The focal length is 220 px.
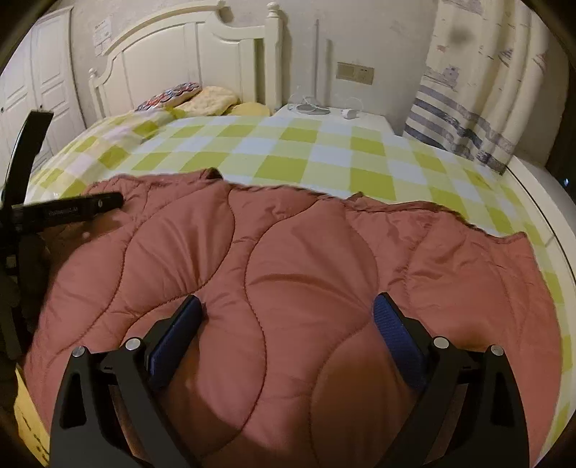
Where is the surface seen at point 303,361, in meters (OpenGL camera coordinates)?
(0.006, -0.051, -0.082)

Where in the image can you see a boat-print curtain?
[479, 90]

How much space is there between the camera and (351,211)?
15.7cm

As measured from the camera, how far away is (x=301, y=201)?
0.156 m

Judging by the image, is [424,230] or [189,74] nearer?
[424,230]

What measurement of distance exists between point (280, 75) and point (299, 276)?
1.105 metres

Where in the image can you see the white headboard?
[180, 54]

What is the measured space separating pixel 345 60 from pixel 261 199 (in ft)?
3.412

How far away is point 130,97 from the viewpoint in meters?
0.987

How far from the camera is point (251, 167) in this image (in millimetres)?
270

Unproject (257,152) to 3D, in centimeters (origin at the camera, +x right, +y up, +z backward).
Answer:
(-4.7, 12.4, -29.8)

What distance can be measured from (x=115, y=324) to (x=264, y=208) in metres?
0.120

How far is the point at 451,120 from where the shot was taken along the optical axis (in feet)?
1.746

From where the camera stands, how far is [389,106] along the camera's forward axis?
86.9 cm

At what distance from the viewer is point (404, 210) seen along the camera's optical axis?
14.9 cm

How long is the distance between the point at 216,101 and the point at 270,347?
1.060 m

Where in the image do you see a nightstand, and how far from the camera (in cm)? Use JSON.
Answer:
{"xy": [331, 115], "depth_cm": 84.4}

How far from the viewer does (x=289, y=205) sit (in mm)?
152

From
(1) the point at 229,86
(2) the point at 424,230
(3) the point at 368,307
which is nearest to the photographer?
(3) the point at 368,307

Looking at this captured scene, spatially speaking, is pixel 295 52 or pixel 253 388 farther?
pixel 295 52
